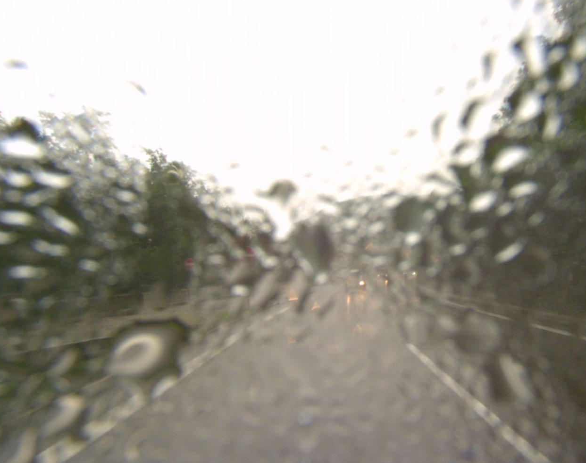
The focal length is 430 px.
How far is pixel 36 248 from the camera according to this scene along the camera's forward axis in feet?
75.0

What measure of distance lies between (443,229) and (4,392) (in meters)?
40.1

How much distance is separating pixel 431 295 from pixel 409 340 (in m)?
19.0

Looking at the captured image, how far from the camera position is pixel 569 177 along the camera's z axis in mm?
14948

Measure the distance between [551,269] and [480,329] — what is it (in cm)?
468

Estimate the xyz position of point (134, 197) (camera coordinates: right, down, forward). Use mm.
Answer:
(-14629, -2948, 41959)

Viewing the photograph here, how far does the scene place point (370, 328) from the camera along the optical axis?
12.5 meters

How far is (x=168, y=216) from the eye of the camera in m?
42.8

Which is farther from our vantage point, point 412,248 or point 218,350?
point 218,350

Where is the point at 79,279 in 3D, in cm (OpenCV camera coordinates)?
(-1266, 303, 2651)

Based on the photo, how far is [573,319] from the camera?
11708 millimetres

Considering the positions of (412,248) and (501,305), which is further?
(501,305)

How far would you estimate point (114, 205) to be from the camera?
117 ft

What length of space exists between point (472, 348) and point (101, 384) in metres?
7.03

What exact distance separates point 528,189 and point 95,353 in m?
18.5

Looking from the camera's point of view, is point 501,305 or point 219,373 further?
point 501,305

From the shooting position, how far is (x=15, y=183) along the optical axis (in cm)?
2406

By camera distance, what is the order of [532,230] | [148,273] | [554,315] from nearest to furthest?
[554,315], [532,230], [148,273]

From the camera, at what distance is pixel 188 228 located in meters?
48.3

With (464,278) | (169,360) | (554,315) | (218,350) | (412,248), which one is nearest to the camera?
(412,248)

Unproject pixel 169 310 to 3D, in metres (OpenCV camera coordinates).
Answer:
(-6.61, 4.36, 23.41)

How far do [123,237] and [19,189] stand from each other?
31.1ft

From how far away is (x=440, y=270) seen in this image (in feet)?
116
